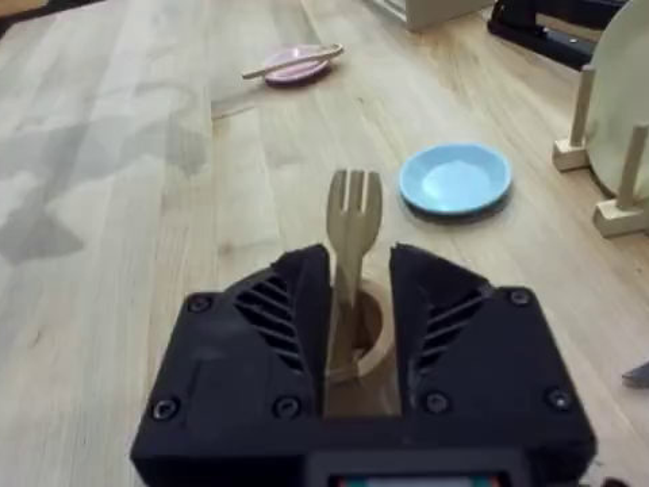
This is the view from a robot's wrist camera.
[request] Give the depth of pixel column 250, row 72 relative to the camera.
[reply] 52.5 centimeters
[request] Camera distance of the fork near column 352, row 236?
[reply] 20.1 centimeters
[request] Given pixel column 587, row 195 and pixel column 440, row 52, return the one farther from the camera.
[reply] pixel column 440, row 52
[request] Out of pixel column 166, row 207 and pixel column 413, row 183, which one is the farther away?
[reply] pixel column 166, row 207
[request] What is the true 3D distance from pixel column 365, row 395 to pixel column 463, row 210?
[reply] 15.1 centimeters
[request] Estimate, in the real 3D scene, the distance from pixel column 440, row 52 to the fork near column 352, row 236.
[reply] 38.5 centimeters
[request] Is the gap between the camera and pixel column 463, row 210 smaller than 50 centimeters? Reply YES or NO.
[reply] YES
